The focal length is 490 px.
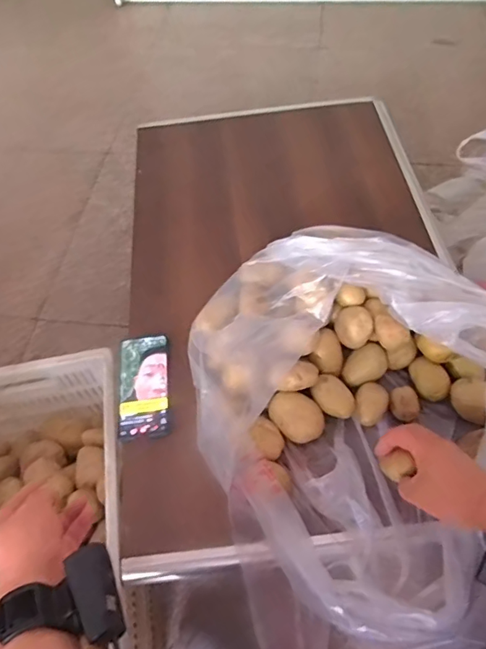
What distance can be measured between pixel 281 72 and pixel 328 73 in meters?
0.168

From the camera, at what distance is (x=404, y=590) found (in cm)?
55.6

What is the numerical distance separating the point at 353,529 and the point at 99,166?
127.7 centimetres

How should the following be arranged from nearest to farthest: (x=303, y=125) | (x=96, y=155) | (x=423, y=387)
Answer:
1. (x=423, y=387)
2. (x=303, y=125)
3. (x=96, y=155)

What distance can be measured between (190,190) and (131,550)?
63.0 cm

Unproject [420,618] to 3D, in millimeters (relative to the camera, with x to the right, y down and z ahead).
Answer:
(176, 291, 485)

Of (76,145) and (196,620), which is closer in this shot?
(196,620)

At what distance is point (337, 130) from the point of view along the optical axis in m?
1.048

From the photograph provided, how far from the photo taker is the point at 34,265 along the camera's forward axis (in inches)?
47.07

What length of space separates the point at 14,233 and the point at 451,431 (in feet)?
3.543

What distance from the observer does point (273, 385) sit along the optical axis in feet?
2.137

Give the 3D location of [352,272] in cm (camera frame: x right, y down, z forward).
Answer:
(15.2, -7.2, 68.0)

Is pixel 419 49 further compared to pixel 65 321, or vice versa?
pixel 419 49

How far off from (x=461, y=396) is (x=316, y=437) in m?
0.206

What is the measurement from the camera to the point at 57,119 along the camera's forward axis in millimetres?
1668

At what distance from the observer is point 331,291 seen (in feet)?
2.217

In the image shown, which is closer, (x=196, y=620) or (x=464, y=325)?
(x=464, y=325)

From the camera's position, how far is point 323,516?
2.016ft

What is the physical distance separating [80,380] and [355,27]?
5.158 feet

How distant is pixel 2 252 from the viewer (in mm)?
1170

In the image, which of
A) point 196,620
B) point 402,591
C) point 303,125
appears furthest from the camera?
point 303,125

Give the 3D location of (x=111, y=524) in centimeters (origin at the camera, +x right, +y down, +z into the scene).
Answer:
(-16.8, 25.5, 62.4)

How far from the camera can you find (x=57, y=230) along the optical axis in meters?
1.275
